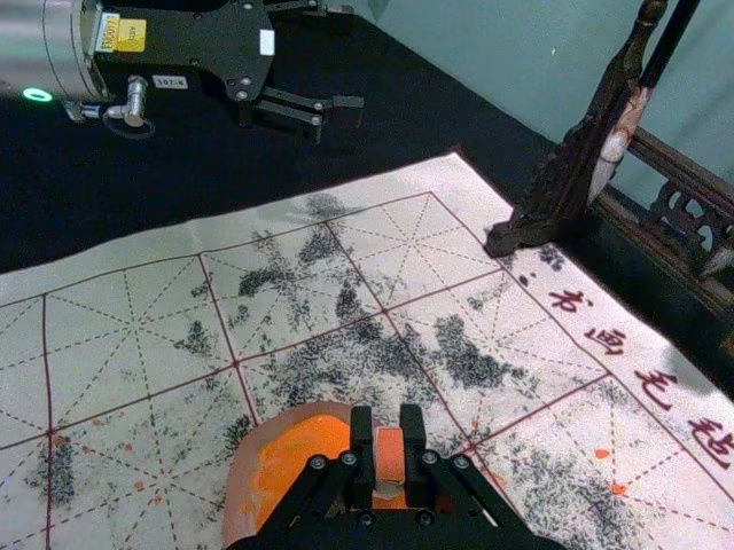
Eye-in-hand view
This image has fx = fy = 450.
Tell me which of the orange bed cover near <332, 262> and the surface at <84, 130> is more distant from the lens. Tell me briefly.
I'd need a view that shows the orange bed cover, and this one doesn't.

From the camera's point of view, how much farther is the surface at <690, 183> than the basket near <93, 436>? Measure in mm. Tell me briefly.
I can't tell, because I don't see any basket.

